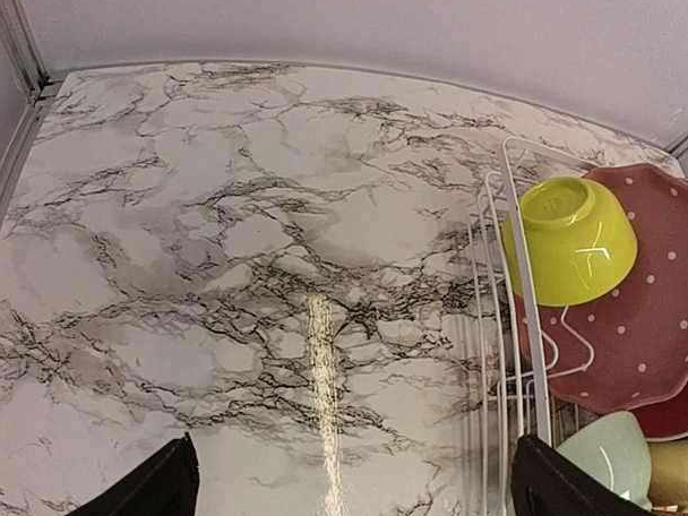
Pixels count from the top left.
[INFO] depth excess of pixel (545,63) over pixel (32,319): 8.4 inches.
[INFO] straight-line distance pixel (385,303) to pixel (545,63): 17.4 inches.
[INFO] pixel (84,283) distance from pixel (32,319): 2.4 inches.
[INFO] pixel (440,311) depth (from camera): 12.8 inches.
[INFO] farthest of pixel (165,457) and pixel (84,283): Pixel (84,283).
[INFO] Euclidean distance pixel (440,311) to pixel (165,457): 10.9 inches.
